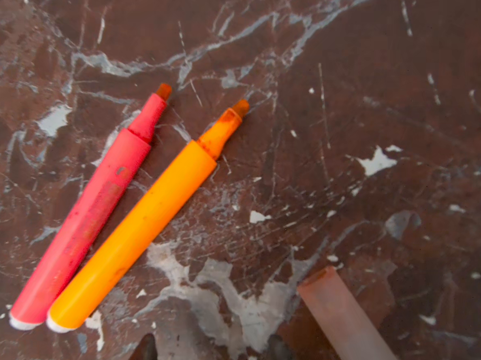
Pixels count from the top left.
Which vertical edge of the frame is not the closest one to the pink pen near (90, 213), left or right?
right

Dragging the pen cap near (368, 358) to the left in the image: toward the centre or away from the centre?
toward the centre

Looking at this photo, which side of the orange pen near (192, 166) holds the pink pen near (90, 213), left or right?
left

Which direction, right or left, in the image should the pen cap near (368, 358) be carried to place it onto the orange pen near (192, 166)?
left

